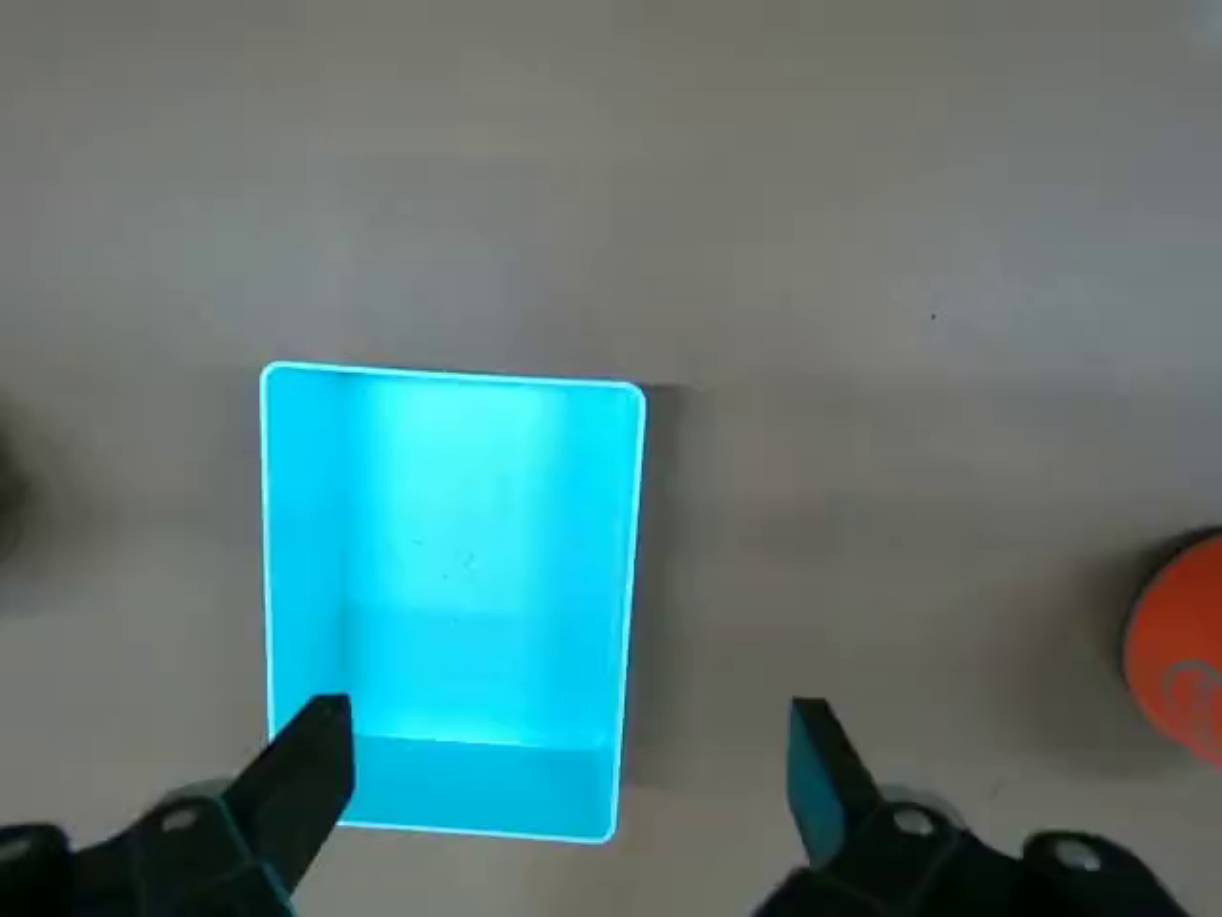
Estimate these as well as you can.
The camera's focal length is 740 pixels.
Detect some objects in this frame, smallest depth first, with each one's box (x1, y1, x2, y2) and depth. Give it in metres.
- orange round object: [1123, 535, 1222, 766]; 0.529 m
- blue plastic bin: [262, 363, 645, 842]; 0.581 m

